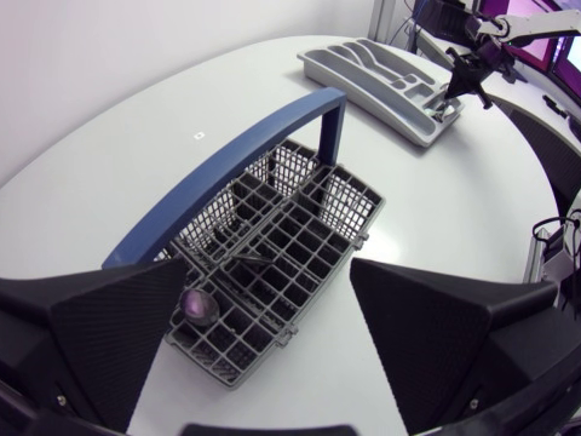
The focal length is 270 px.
In the comparison between the surface at <41, 189> and the cutlery basket at <292, 230>, the closer to the camera is the cutlery basket at <292, 230>.
The distance between the lens and the surface at <189, 350> is 171 mm.
Relative to the camera, the surface at <160, 171> sits at a depth of 408 mm.
From where the picture was taken, the surface at <253, 127> is about 153 mm away.
From where the picture was taken, the surface at <171, 274> is about 93 mm away.
Measured point to point, the cutlery basket at <292, 230> and the surface at <253, 127> are 115 mm apart.
Along the camera's viewing axis, the surface at <373, 101> is 483 mm out.
The photo places the surface at <425, 195> at a depth of 421 mm.
